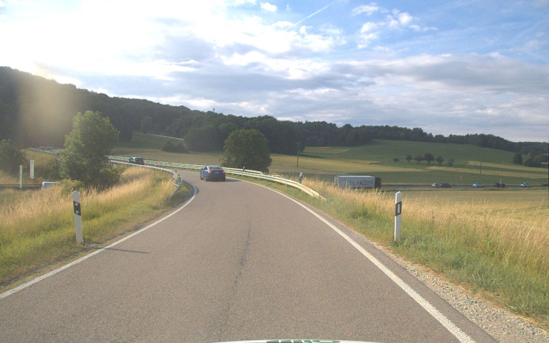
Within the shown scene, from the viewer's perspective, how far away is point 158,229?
12.0 metres

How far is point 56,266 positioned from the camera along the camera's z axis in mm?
7470

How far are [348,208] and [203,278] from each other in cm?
847

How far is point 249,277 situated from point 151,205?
11865 millimetres

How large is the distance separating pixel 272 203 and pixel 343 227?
25.8ft

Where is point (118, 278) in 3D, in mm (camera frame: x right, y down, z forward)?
(-2272, 1481, 6531)

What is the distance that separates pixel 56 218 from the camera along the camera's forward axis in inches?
485

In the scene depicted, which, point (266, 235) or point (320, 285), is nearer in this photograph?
point (320, 285)

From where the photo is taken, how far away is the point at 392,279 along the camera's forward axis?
6.38 m

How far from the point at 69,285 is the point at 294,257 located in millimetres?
3561

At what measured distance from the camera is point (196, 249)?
8803 millimetres

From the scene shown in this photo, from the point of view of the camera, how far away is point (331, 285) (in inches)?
238

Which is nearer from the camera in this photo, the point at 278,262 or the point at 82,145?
the point at 278,262

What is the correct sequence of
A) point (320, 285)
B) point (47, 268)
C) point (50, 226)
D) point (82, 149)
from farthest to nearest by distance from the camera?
point (82, 149)
point (50, 226)
point (47, 268)
point (320, 285)

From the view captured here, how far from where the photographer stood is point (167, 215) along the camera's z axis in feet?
51.0

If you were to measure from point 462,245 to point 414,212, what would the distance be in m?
4.54

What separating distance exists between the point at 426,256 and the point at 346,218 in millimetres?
5987

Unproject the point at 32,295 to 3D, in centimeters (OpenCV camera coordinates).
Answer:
(-300, 147, 563)

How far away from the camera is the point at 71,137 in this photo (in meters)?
42.3

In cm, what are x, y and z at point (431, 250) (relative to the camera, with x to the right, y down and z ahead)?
(262, 134, 794)

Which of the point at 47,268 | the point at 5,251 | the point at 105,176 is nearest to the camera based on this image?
the point at 47,268

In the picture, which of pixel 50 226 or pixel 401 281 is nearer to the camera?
pixel 401 281

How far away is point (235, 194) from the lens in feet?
83.0
